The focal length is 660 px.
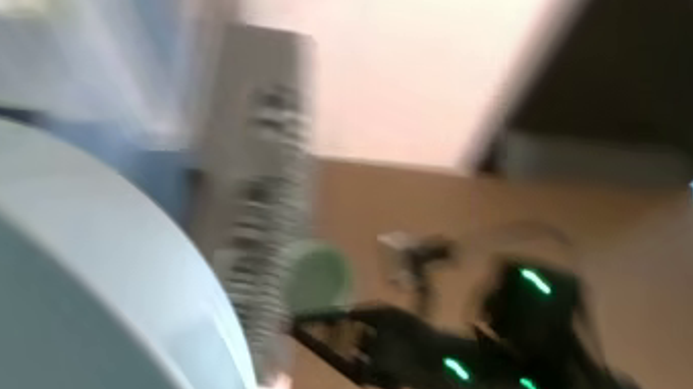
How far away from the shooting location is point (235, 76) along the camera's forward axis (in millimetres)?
644

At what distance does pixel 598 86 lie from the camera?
1049 mm

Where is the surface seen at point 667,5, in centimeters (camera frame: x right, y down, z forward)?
(38.4, -22.8, 88.5)

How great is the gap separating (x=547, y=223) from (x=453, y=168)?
0.190 meters

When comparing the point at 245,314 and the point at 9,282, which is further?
the point at 245,314

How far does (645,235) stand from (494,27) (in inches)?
23.77

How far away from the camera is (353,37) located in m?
0.831

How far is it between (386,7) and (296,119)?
21.2cm

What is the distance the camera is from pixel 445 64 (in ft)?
2.935

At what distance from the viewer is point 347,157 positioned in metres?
1.224

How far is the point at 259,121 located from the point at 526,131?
70.0 cm

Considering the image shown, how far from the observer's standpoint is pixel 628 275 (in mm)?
1213

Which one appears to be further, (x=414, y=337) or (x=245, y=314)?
(x=245, y=314)

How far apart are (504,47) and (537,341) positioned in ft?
1.486

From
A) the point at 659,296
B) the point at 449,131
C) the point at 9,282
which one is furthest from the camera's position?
the point at 659,296

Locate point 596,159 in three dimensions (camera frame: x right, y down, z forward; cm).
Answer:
(44.1, -5.9, 127.0)

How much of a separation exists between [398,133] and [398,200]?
166 mm

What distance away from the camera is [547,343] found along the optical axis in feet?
1.708

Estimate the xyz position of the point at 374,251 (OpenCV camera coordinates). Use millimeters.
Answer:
(45, 102, 1186)

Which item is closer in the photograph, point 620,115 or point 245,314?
point 245,314

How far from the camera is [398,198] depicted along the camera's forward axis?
4.007ft

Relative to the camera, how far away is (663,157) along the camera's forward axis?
128.3cm

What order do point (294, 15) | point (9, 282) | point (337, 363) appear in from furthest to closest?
point (294, 15) → point (337, 363) → point (9, 282)
